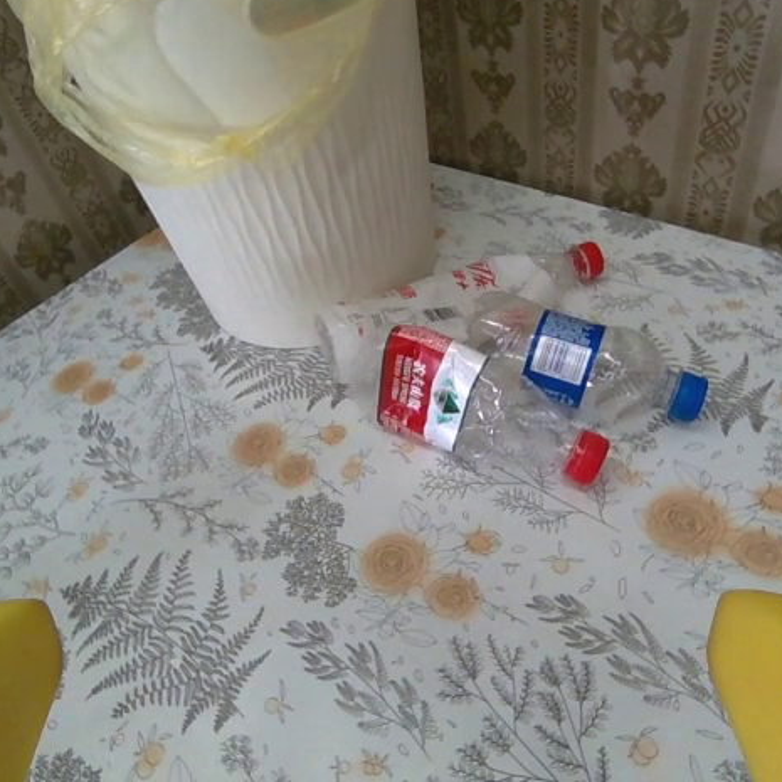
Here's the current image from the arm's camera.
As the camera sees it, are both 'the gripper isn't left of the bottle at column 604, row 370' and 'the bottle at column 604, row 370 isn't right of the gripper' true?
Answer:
no
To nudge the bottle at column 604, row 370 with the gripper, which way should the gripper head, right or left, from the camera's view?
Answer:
right
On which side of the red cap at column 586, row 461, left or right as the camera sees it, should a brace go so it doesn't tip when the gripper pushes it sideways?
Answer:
right
